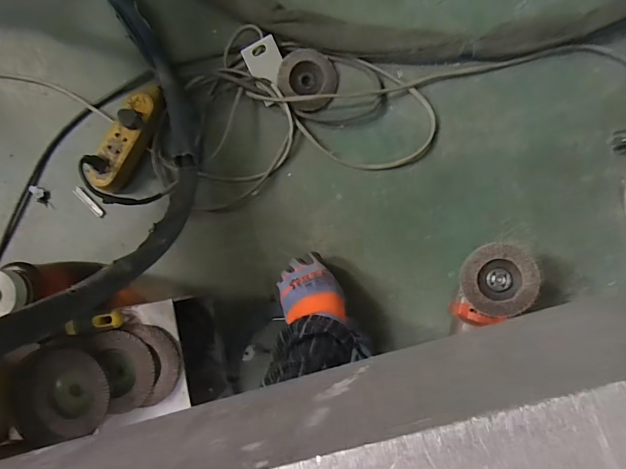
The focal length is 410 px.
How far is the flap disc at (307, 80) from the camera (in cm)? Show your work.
Endpoints: (308, 48), (308, 112)
Real size ≈ 10.3 cm
Apparent size = 112 - 48 = 64 px
Depth = focal length × real size / apparent size = 410 × 10.3 / 64 = 66.0 cm
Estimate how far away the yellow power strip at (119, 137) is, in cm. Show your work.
Endpoints: (159, 86), (99, 190)
Real size ≈ 20.1 cm
Apparent size = √((159 - 99)² + (190 - 86)²) = 120 px
Depth = focal length × real size / apparent size = 410 × 20.1 / 120 = 68.7 cm
